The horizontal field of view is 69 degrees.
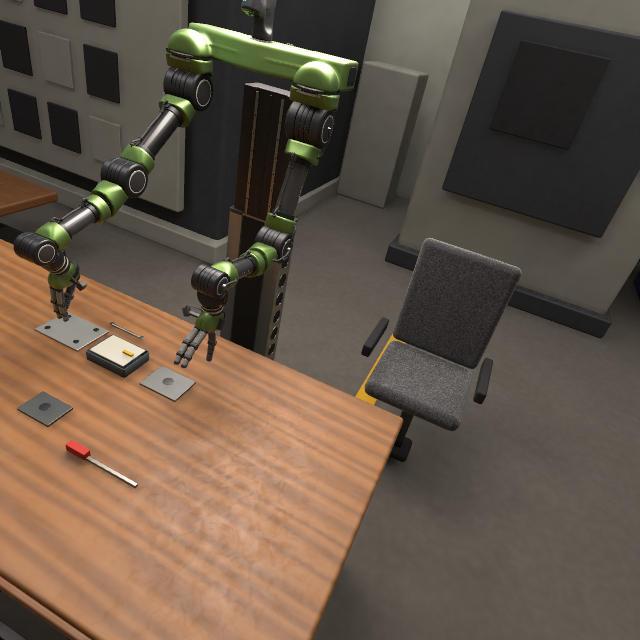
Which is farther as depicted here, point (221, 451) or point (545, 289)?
point (545, 289)

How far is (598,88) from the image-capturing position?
3197 millimetres

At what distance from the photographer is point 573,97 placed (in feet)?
10.693

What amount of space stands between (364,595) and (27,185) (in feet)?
10.618

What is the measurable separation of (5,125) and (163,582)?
4439 mm

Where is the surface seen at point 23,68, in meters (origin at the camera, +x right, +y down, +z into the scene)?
(-2.300, -1.951, 3.583)

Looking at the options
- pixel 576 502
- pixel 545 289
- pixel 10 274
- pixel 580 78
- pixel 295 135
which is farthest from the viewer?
pixel 545 289

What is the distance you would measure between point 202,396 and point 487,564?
5.007 feet

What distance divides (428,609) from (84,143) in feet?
12.877

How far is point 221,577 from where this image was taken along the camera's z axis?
0.967m

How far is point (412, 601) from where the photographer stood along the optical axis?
6.044 feet

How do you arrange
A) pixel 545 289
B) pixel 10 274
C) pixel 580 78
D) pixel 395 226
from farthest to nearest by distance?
pixel 395 226, pixel 545 289, pixel 580 78, pixel 10 274

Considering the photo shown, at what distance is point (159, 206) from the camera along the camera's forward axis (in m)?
3.832

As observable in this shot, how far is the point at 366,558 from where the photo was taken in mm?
1954

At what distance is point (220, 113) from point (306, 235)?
1605 mm

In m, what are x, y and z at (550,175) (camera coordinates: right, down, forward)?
(1.771, -1.110, 3.549)

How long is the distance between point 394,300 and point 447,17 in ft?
11.680

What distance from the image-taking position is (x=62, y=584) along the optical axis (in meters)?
0.902

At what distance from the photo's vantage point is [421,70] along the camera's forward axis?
549.0 centimetres

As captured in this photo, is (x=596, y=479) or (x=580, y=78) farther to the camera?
(x=580, y=78)

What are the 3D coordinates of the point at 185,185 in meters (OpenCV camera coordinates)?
(-1.057, -1.057, 3.629)

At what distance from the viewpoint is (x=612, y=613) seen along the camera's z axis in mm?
1954
